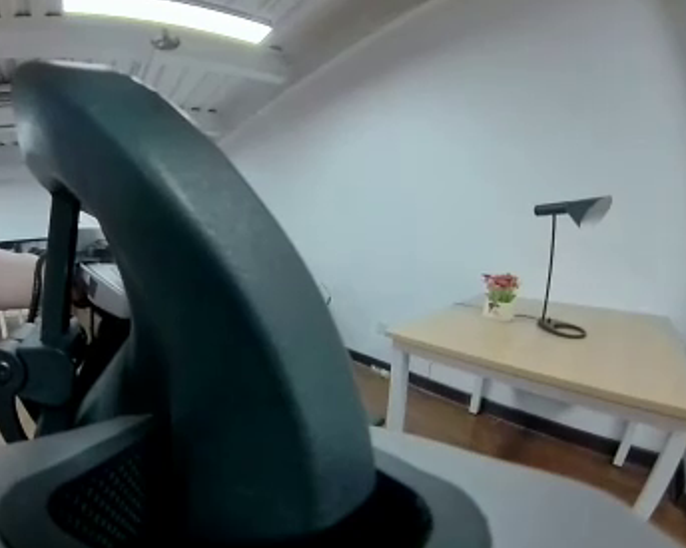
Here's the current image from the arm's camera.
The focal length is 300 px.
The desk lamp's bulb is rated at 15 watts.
Q1. At what distance from the camera does the spot at (328, 262) appear? Report lengths in feet.
A1. 8.8 ft

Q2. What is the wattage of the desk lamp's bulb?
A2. 15 watts

Q3. Is the spot at (216, 60) nearer the camera than the spot at (200, 353), or is it the reverse?
A3. the spot at (200, 353)

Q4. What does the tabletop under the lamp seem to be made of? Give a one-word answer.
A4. Wood

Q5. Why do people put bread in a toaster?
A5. They do it to make the bread warm, brown and crisp.

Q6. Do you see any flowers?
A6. Yes, there are some flowers in a small pot on the table.

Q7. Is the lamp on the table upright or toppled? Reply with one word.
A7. Upright

